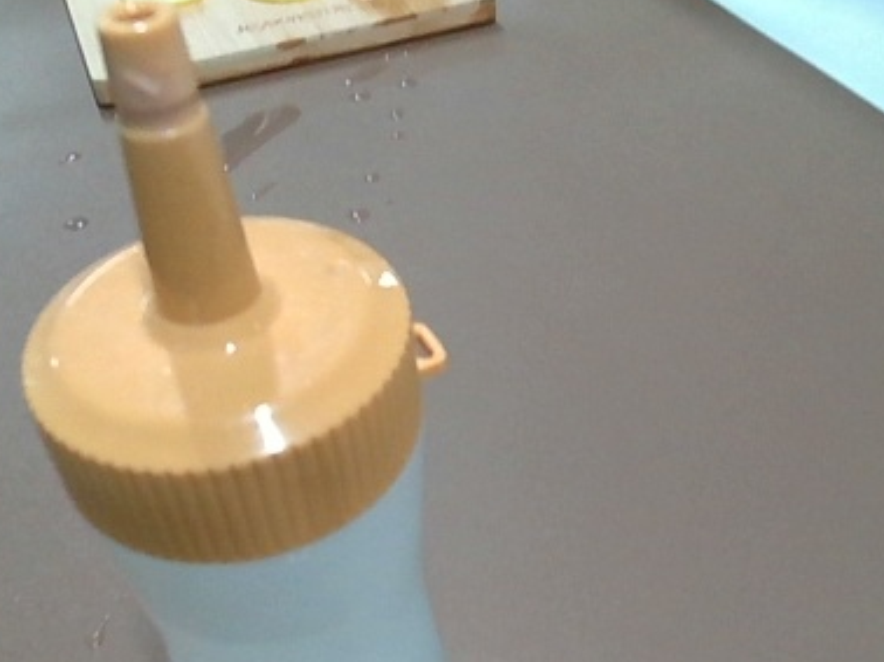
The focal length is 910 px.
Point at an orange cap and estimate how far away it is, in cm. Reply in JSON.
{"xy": [223, 375], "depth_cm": 11.0}
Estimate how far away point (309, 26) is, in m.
0.516
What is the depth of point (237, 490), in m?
0.108
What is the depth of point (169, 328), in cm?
11.3
